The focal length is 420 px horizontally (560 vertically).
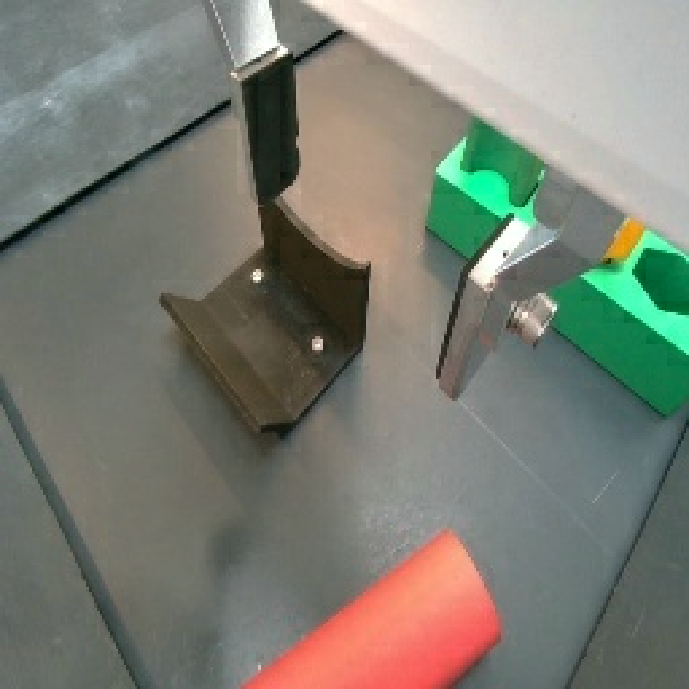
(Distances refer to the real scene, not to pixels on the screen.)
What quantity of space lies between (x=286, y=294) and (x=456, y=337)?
9.47 inches

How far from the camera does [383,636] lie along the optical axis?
0.731 feet

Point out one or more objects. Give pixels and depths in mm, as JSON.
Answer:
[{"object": "fixture", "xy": [321, 267], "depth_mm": 323}]

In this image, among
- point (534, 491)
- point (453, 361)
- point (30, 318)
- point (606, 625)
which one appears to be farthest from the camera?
point (30, 318)

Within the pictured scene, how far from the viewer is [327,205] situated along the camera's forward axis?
419 millimetres

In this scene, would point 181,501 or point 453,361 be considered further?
point 181,501

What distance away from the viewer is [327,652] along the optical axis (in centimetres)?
22.2

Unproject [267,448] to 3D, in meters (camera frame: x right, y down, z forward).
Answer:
(-0.051, 0.057, 0.309)

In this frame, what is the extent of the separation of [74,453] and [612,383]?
416mm

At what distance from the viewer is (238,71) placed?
0.151 m

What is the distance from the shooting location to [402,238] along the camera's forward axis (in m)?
0.400

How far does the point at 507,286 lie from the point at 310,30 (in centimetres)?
52.0

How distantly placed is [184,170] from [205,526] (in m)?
0.287

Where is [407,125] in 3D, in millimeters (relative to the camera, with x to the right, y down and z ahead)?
(81, -187, 477)

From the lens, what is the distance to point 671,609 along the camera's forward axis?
9.29 inches

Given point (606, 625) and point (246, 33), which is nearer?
point (246, 33)

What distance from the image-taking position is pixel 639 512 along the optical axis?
11.40 inches

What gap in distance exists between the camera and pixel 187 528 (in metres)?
0.283
